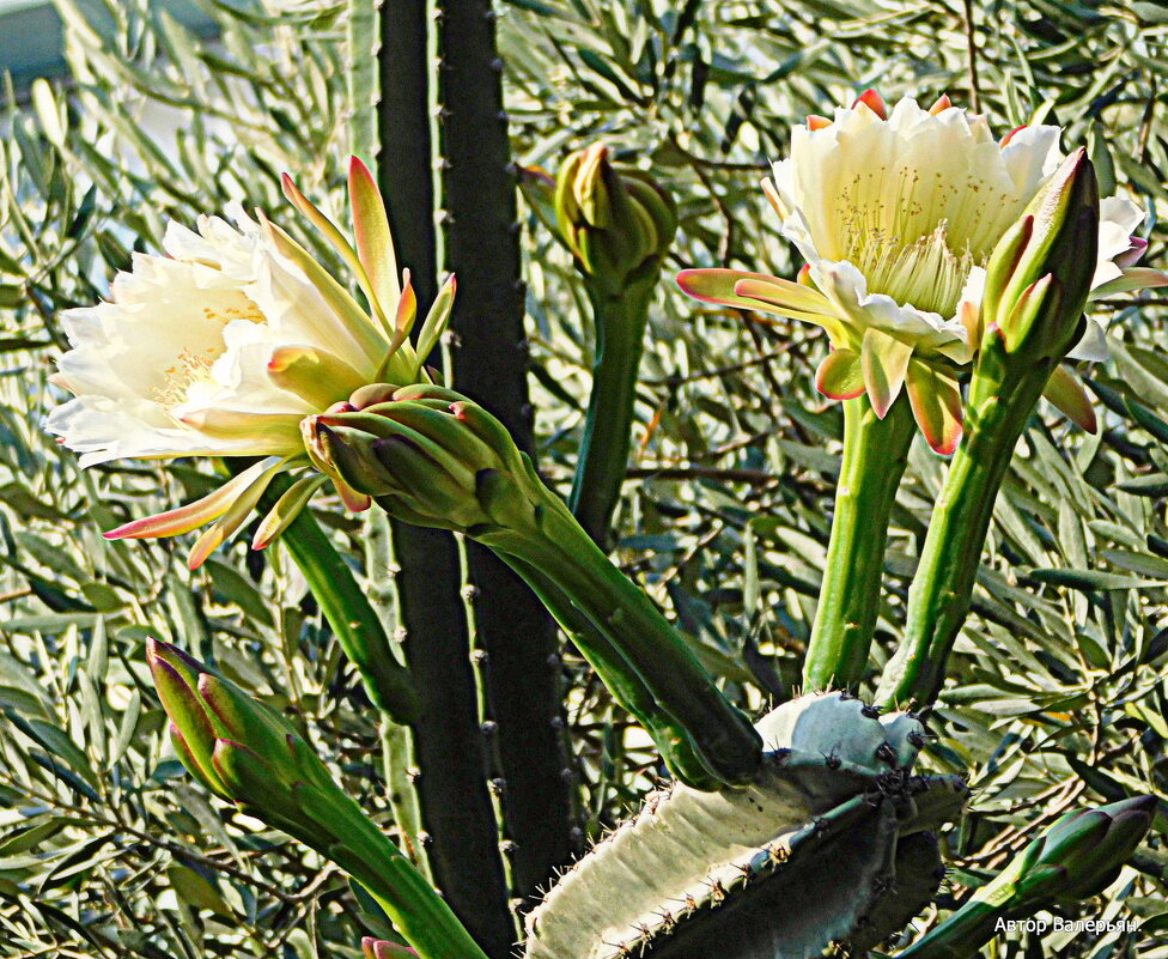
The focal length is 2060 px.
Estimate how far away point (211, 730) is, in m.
0.62
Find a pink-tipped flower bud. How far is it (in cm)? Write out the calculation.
Position in the image: (1046, 267)
Edge pixels: (1020, 356), (1082, 150)
Size in pixels = √((1082 - 1020)² + (356 - 150)²) = 215 px
True size ≈ 6.4 cm
Distance = focal length · true size / size in pixels = 2060 · 6.4 / 215 = 61.3 cm
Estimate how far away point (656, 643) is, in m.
0.61
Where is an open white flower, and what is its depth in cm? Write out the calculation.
Position in the image: (237, 356)
Edge pixels: (72, 449), (395, 266)
Size in pixels = √((395 - 72)² + (449 - 266)²) = 371 px
True size ≈ 11.6 cm
Distance = focal length · true size / size in pixels = 2060 · 11.6 / 371 = 64.4 cm
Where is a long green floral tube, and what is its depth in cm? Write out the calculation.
Position in the image: (1001, 408)
Edge pixels: (905, 700), (1082, 155)
Size in pixels = √((1082 - 905)² + (700 - 155)²) = 573 px
True size ≈ 17.7 cm
Distance = focal length · true size / size in pixels = 2060 · 17.7 / 573 = 63.6 cm
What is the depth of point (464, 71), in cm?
85.1
